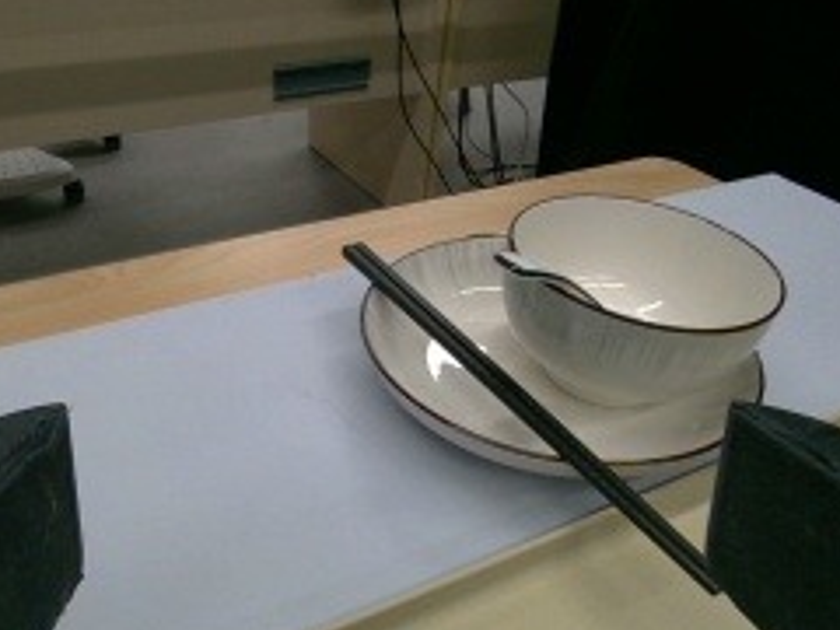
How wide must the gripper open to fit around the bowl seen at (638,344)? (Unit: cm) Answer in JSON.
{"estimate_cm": 11.0}
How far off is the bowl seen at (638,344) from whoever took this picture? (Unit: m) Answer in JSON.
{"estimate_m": 0.287}
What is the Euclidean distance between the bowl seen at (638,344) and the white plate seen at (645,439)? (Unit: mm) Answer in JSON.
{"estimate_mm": 57}
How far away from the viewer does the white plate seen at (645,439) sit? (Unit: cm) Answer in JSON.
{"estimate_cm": 32.5}
